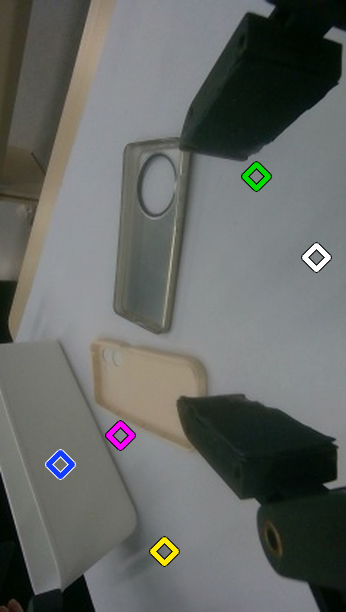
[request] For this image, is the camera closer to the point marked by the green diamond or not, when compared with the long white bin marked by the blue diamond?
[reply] Yep.
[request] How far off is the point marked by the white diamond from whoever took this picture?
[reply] It's 19 centimeters away.
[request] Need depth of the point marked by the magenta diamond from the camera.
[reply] 36 centimeters.
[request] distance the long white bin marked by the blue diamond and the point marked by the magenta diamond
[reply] I get 7 centimeters.
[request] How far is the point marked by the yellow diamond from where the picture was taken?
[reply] Depth: 32 centimeters.
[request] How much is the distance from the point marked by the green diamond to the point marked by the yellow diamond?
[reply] approx 36 centimeters
